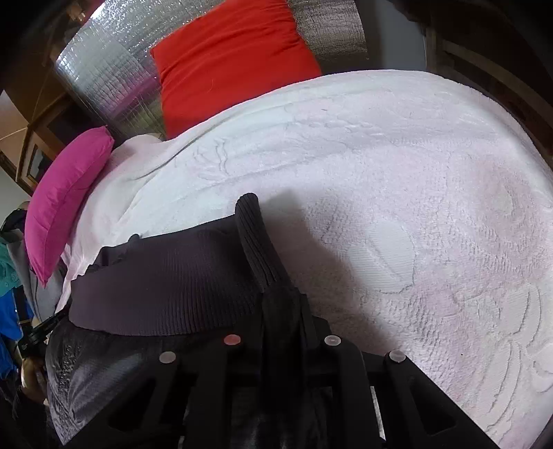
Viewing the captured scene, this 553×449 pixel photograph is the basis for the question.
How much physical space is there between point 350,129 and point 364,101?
6.9 centimetres

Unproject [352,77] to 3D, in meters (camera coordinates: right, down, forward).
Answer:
(0.113, -0.257, 0.244)

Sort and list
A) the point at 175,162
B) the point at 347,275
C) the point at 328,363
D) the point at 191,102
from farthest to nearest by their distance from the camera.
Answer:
the point at 191,102 → the point at 175,162 → the point at 347,275 → the point at 328,363

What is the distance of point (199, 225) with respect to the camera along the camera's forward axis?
17.6 cm

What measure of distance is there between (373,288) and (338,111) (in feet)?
0.641

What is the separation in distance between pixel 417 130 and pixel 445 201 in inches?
3.39

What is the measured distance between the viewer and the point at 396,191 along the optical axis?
12.7 centimetres

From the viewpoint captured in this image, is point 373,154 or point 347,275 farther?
point 373,154

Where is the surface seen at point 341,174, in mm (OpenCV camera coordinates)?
(47, -51, 151)

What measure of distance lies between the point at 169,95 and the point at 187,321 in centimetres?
51.1

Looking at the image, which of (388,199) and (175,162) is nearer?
(388,199)

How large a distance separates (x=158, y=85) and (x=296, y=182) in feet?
2.247

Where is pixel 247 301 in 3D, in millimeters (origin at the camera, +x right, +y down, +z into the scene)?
(-20, 35, 124)

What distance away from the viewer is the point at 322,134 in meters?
0.186

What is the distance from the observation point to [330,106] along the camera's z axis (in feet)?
0.689

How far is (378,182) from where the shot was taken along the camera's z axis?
0.443 feet

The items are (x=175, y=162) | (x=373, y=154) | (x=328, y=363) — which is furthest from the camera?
(x=175, y=162)

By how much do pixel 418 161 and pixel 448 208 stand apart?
4.6 centimetres

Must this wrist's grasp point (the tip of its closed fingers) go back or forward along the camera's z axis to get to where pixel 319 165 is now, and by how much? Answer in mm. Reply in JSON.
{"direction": "forward", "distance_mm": 35}

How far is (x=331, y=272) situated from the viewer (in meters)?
0.120

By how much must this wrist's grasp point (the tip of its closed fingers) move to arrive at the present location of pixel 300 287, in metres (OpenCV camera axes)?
(0.011, -0.010, -0.006)

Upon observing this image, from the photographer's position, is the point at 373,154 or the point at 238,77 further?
the point at 238,77

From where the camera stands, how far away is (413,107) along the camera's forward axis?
0.545 ft

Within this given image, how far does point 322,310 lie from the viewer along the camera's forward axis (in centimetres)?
11.2

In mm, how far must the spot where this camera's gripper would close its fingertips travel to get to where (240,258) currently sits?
39

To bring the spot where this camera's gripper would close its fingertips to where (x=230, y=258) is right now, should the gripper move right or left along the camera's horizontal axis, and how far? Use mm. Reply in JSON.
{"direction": "left", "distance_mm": 34}

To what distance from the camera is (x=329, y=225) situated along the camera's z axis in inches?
5.31
